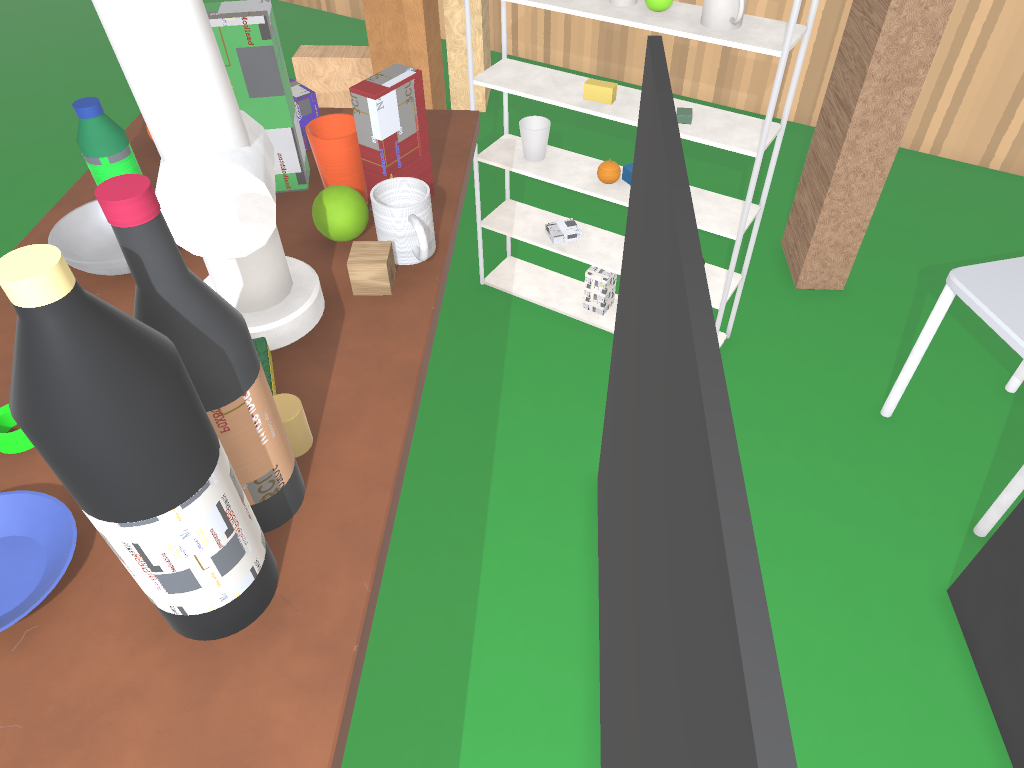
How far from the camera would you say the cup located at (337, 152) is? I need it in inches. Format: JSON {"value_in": 34}
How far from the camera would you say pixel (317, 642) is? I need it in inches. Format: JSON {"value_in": 21}
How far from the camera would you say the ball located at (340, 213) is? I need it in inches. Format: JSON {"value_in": 33}
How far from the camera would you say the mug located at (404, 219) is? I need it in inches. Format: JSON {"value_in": 32}
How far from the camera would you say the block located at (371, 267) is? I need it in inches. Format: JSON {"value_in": 31}
